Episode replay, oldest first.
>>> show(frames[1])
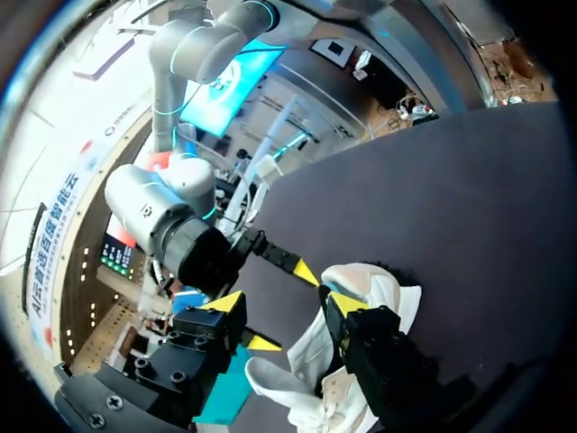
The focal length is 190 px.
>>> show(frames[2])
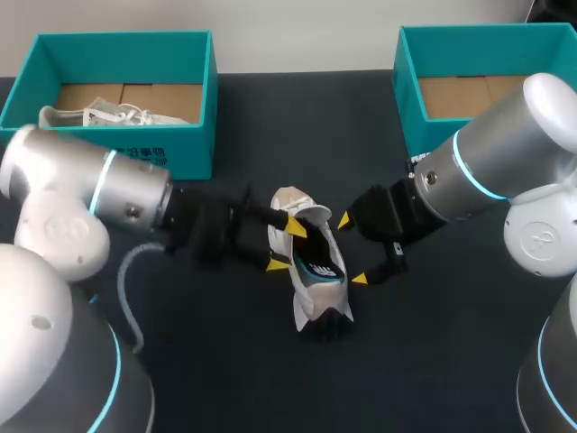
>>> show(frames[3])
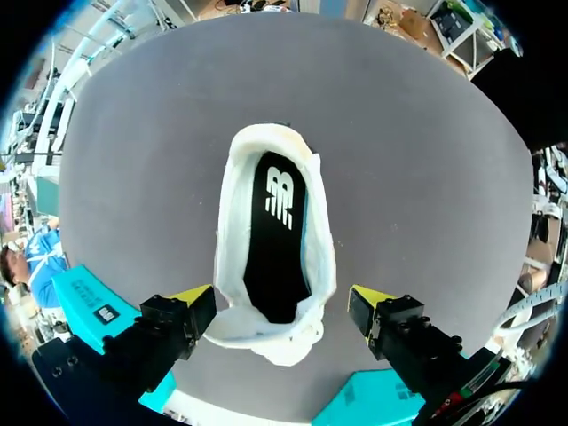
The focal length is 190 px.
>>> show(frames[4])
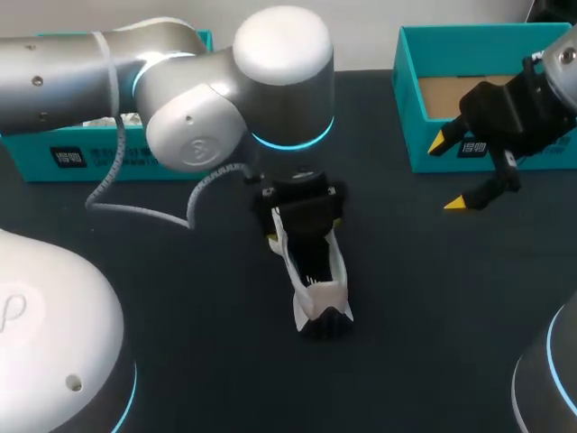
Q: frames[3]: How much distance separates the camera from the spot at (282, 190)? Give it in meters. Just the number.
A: 0.183
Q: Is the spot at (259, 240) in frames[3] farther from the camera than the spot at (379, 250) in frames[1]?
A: no
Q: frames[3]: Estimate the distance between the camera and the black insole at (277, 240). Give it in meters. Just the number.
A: 0.190
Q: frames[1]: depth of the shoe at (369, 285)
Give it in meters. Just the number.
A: 0.157
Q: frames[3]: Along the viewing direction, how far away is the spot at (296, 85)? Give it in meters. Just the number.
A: 0.207
